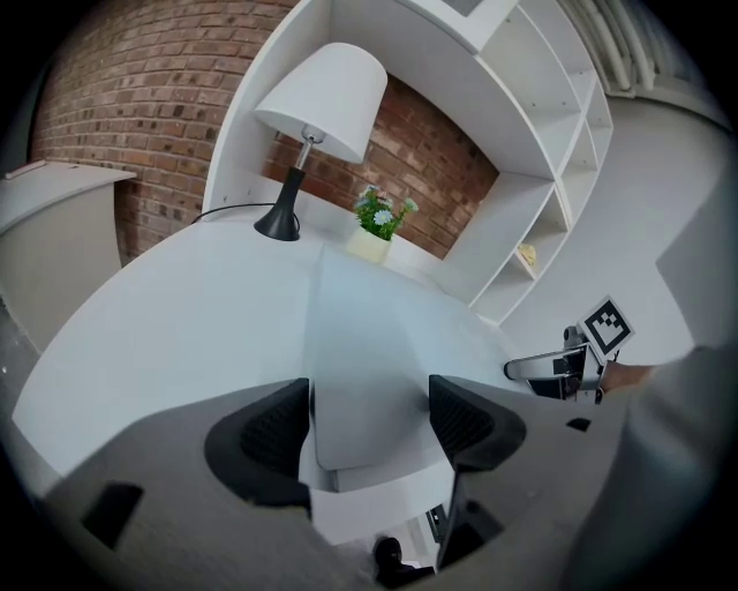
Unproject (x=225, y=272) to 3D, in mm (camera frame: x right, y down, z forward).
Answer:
(-184, -28, 183)

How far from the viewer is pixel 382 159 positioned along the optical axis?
485 millimetres

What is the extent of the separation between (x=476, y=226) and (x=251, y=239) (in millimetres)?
686

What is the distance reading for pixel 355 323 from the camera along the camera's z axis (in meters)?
0.112

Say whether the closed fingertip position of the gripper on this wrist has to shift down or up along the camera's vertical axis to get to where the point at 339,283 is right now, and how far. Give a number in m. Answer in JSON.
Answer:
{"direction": "up", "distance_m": 0.063}

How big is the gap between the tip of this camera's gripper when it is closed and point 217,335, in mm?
148

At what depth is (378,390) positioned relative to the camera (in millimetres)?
86

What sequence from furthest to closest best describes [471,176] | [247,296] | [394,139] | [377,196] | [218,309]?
1. [471,176]
2. [394,139]
3. [377,196]
4. [247,296]
5. [218,309]

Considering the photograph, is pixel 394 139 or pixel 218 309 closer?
pixel 218 309

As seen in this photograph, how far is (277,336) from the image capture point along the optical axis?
0.162 m

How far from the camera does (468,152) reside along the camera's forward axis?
0.499 metres

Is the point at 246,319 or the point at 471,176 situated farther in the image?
the point at 471,176

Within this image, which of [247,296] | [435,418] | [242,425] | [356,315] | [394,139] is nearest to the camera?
[242,425]

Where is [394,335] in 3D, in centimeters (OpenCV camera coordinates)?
(1.8, 2.8, 12.0)

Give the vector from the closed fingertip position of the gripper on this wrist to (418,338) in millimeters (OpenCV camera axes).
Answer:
(28, -20, 17)

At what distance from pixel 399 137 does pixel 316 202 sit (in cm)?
34.9

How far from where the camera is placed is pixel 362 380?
8.7 centimetres

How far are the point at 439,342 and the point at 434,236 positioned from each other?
667 millimetres

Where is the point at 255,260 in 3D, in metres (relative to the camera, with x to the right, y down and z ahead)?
(-0.173, -0.053, 0.233)

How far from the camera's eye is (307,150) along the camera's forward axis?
0.258 m

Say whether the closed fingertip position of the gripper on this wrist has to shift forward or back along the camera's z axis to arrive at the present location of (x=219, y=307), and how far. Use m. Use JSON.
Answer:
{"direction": "forward", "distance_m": 0.036}

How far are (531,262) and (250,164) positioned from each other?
0.887m

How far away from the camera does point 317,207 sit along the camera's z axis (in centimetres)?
47.2

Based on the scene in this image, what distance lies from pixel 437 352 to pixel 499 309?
2.417 ft

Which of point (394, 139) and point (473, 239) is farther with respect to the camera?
point (473, 239)

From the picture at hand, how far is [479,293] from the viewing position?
1.641ft

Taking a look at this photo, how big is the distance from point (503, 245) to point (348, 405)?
607 mm
